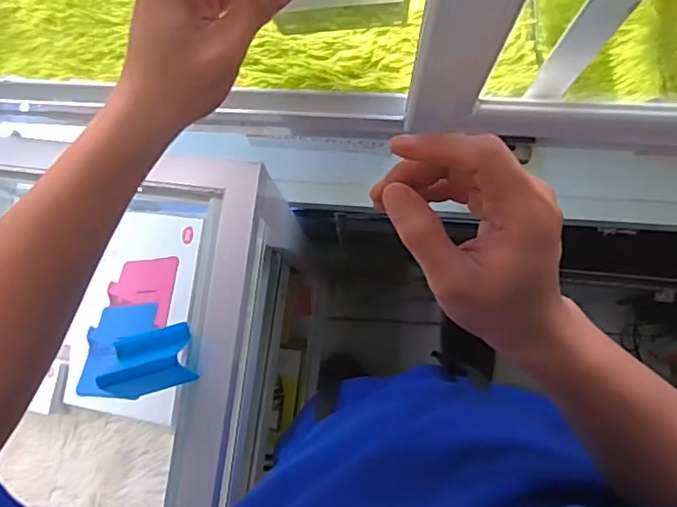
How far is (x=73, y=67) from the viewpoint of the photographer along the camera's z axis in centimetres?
46.5

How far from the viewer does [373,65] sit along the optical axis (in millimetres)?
453

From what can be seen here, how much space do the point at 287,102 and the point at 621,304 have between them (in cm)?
121.7

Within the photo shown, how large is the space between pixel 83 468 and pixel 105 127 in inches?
19.59

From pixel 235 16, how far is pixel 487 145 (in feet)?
0.522

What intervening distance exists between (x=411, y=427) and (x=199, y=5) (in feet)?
1.033

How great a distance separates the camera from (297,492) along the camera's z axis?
0.351 m

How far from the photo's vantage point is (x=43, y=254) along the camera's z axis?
32.7 centimetres

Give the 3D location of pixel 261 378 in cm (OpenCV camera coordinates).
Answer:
(-11.9, 19.0, 87.8)

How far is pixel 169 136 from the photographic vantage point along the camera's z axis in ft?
1.126

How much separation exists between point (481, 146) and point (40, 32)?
0.390 m

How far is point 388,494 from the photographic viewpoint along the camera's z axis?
32.8 centimetres

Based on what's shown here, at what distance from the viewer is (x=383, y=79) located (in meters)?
0.448

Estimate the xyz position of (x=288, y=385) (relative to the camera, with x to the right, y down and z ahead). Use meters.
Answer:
(-0.092, 0.238, 1.054)

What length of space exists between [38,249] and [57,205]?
2.9 centimetres

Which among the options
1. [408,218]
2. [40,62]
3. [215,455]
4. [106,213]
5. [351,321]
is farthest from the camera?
[351,321]

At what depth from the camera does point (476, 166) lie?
28.8 cm

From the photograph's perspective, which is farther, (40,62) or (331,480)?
(40,62)

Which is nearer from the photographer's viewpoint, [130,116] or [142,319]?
[130,116]

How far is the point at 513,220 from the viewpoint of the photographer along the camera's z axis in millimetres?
291

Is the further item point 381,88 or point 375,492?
point 381,88

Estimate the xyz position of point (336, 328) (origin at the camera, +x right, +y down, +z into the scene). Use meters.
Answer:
(-0.008, 0.187, 1.462)

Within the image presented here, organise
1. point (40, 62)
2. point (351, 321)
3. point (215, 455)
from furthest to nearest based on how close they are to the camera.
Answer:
point (351, 321) > point (40, 62) > point (215, 455)
